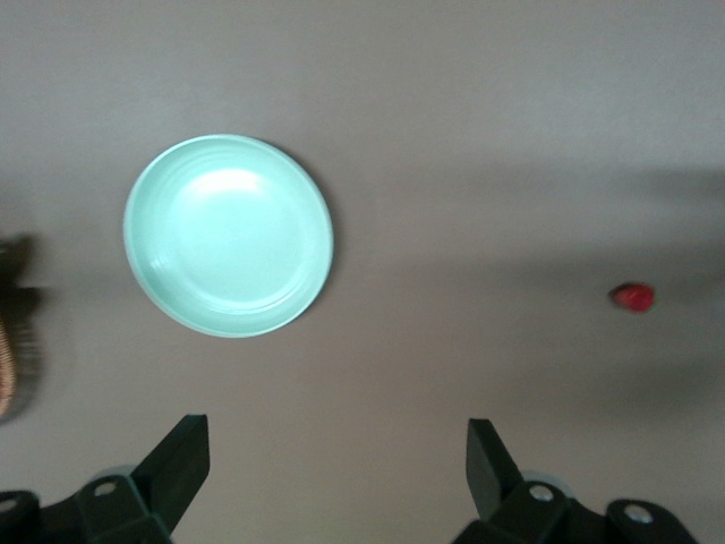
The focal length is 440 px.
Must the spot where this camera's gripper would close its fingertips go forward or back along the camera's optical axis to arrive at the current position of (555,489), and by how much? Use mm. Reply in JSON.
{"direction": "back", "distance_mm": 59}

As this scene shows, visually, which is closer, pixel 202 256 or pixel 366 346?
pixel 202 256

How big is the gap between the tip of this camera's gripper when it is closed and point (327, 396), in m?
0.347

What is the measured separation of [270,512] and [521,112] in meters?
0.544

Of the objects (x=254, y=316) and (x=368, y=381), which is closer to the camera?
(x=254, y=316)

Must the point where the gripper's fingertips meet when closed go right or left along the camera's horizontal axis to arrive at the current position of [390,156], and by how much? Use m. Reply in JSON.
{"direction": "right", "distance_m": 0.034}

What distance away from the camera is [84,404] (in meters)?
0.503

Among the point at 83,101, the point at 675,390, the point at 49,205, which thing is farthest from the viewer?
the point at 675,390

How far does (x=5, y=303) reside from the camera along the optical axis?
0.466 metres

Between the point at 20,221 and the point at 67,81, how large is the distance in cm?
15.0

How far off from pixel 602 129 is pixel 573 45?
82mm

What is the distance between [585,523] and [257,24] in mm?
435

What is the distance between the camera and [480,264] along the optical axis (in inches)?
18.09

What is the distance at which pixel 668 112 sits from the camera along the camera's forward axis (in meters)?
0.418

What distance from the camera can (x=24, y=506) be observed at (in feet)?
0.316

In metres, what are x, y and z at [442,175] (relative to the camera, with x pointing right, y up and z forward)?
(0.075, 0.100, 0.433)

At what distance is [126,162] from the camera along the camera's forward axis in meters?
0.427

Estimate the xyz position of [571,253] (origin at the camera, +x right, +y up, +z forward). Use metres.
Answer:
(0.215, 0.025, 0.457)

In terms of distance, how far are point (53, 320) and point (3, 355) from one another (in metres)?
0.053

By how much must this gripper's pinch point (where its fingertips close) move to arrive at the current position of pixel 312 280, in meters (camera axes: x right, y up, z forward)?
(-0.044, 0.059, 0.281)

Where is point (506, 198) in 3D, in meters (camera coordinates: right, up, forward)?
(0.141, 0.078, 0.440)

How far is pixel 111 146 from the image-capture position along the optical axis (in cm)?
42.2

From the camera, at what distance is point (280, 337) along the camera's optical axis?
481 millimetres

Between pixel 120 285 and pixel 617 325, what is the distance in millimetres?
541

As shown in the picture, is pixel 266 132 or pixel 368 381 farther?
pixel 368 381

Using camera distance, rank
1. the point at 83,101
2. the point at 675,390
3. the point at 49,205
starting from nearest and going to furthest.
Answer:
the point at 83,101
the point at 49,205
the point at 675,390

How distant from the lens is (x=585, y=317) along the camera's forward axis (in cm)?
47.9
